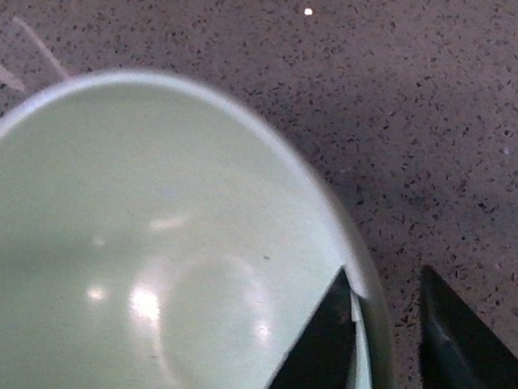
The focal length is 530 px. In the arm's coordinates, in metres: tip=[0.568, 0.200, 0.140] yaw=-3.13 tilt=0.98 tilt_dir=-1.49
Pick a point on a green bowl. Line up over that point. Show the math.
Green bowl: pixel (134, 274)
Where the gripper would land: (375, 341)
Error right in the picture ≈ -0.080 m
Error up in the picture ≈ 0.018 m
Picture right, in the arm's axes = (cos(yaw), sin(yaw)) = (cos(-3.13), sin(-3.13)) = (-1.000, -0.012)
Picture up, in the arm's axes = (-sin(yaw), cos(yaw)) = (0.012, -1.000)
Move = error right × picture right + error up × picture up = -0.080 × (-1.000, -0.012) + 0.018 × (0.012, -1.000) = (0.080, -0.017) m
Goal = tip + move = (0.568, 0.200) + (0.080, -0.017) = (0.648, 0.183) m
Length of the move = √(0.080² + (-0.017)²) = 0.082 m
Lined up already (within 0.02 m)? 0.082 ≥ 0.02, so no
